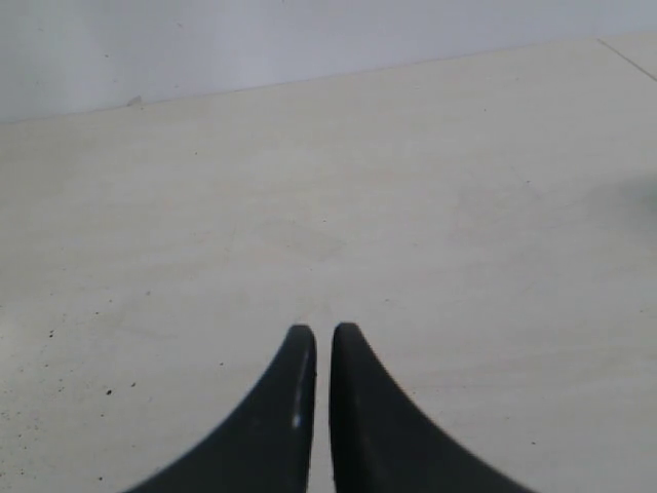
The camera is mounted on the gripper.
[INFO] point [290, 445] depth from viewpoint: 0.069 m.
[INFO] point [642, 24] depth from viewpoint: 0.656 m.
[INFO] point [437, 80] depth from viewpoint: 0.623 m.
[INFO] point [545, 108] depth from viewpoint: 0.533 m.
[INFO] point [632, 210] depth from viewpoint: 0.390 m.
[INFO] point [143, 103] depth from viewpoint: 0.678 m.
